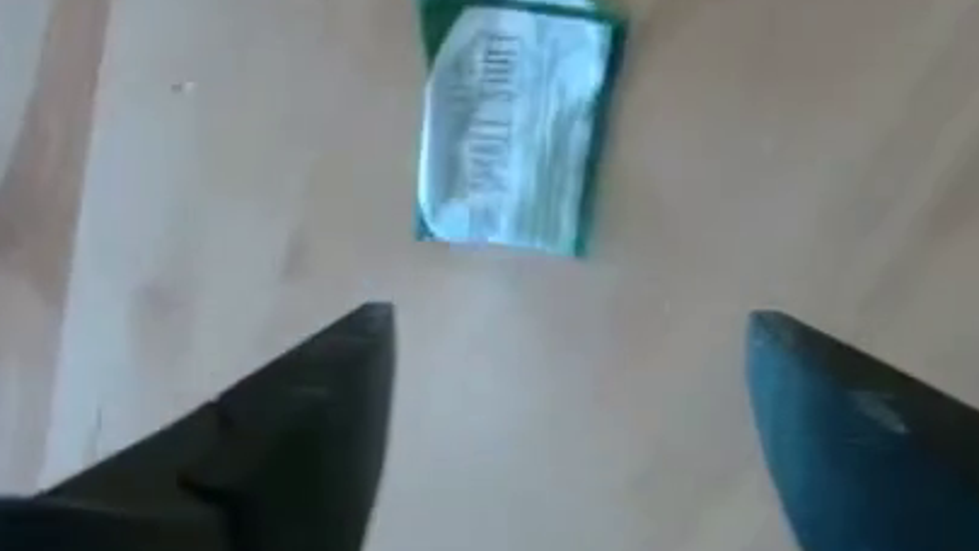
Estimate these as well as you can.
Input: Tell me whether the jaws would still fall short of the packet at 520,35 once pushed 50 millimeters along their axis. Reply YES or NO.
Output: NO
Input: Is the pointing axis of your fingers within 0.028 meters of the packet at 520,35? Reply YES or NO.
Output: NO
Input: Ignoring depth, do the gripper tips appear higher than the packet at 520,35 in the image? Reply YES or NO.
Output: NO
